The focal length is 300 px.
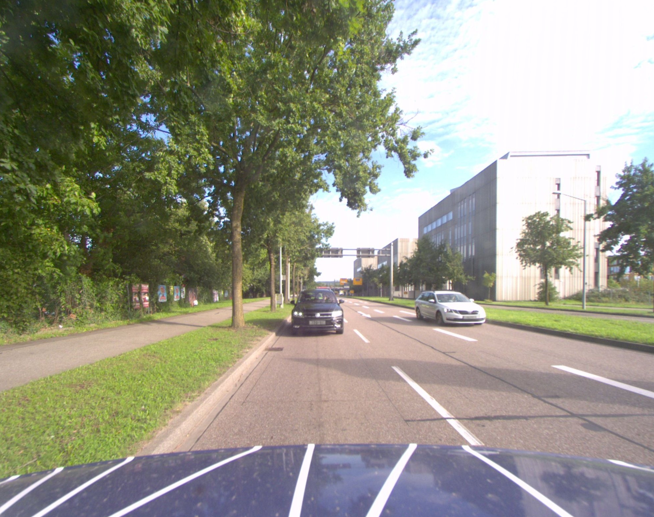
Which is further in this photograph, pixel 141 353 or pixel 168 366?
pixel 141 353

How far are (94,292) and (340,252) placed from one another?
28312 mm

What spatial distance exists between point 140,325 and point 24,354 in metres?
5.68

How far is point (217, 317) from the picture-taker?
16.8 meters

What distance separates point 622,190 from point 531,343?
21.8 metres

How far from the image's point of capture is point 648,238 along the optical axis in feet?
67.4

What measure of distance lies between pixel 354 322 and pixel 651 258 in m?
20.6

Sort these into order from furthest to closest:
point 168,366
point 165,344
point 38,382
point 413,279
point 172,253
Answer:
1. point 413,279
2. point 172,253
3. point 165,344
4. point 168,366
5. point 38,382

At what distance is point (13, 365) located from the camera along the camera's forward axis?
18.3 feet

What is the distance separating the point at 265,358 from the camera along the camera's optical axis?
7378 millimetres

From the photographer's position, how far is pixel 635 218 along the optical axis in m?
22.0

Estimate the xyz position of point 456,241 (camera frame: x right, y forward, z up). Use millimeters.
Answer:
(27466, 66882, 3195)

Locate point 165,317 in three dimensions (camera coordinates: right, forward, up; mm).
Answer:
(-8464, 15009, -3086)

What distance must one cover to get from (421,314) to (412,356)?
318 inches

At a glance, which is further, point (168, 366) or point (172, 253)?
point (172, 253)

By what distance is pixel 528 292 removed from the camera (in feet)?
168

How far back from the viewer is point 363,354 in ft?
25.1

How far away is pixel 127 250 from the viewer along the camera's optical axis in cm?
1528

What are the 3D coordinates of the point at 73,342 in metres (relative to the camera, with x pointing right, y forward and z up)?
(-7.26, 8.00, -2.40)

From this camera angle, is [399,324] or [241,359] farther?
[399,324]

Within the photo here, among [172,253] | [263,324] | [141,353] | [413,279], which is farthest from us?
[413,279]

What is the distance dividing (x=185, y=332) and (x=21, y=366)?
5.34 meters

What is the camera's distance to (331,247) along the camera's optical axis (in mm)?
37097
